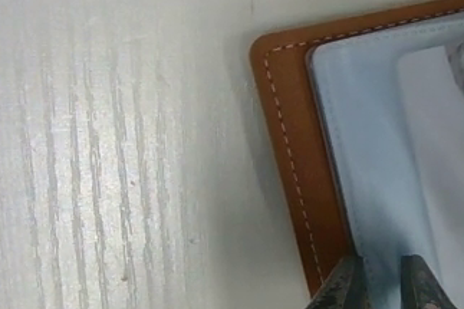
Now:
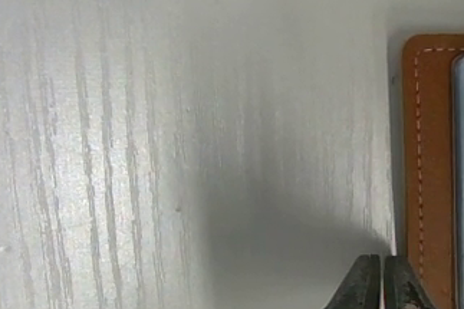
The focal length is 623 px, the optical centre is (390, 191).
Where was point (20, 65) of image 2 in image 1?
out of view
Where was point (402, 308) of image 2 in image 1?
on the gripper
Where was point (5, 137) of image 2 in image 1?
out of view
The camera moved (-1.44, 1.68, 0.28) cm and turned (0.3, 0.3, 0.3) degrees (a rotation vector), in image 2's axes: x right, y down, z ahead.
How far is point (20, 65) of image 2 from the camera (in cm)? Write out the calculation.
In image 1: out of view, so can't triangulate
Depth ≈ 12.6 cm
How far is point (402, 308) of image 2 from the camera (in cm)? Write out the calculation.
In image 1: it moves with the camera, so can't triangulate
Depth ≈ 10.5 cm
